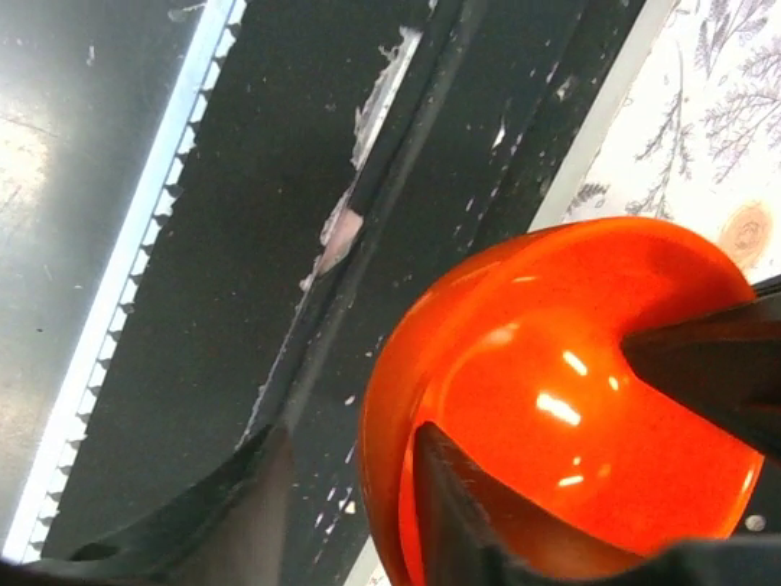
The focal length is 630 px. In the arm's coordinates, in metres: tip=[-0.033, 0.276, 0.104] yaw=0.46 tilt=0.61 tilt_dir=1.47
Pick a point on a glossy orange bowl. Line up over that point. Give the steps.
Glossy orange bowl: at (501, 364)
Going straight down, the gripper lands at: (349, 430)
Error right in the image ≈ 0.048 m
Error up in the image ≈ 0.006 m
Image right, in the arm's axes = (cos(yaw), sin(yaw)) = (cos(0.46), sin(0.46)) = (0.896, 0.444)
Image up, in the arm's axes = (-sin(yaw), cos(yaw)) = (-0.444, 0.896)
Move = error right * image right + error up * image up = 0.048 * (0.896, 0.444) + 0.006 * (-0.444, 0.896) = (0.040, 0.027) m
Target = tip + move = (-0.033, 0.276) + (0.040, 0.027) = (0.007, 0.303) m
Distance to move = sqrt(0.040^2 + 0.027^2) = 0.048 m
Lined up to begin with (within 0.02 m)? 0.048 >= 0.02, so no
